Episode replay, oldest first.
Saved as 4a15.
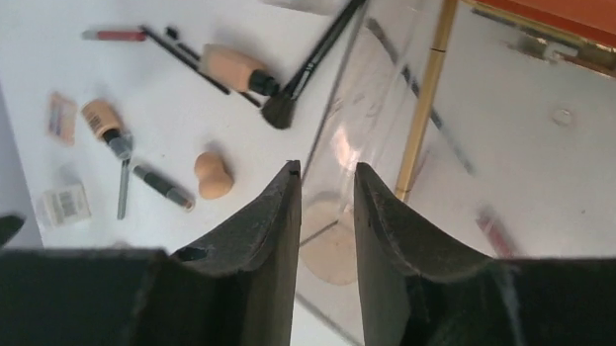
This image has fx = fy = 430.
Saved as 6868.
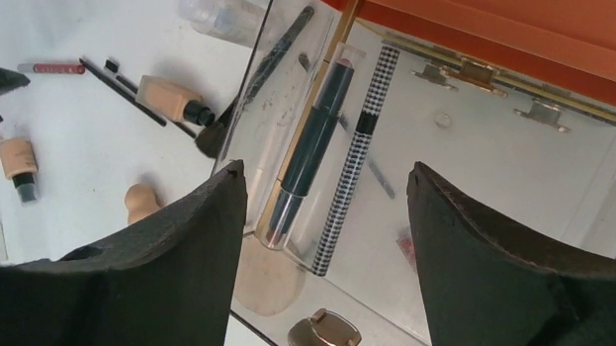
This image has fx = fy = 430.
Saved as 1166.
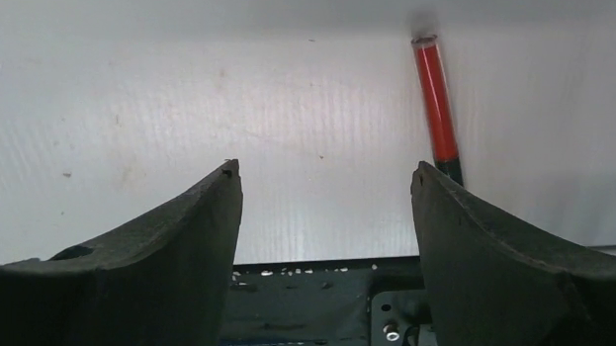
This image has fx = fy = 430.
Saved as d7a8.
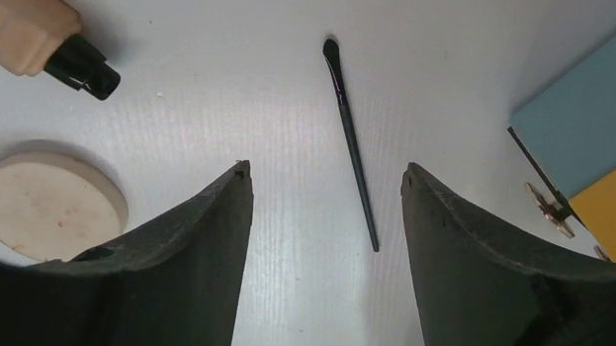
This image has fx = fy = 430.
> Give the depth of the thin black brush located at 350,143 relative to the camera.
roughly 0.263m
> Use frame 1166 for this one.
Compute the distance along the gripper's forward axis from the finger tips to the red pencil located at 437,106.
roughly 0.059m
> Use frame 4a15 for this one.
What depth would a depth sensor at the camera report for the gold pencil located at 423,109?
roughly 0.205m
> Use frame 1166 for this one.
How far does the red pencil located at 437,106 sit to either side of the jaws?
right: 0.055m
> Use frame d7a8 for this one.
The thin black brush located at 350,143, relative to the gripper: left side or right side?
right
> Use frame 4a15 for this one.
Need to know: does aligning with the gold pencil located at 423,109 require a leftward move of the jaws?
no
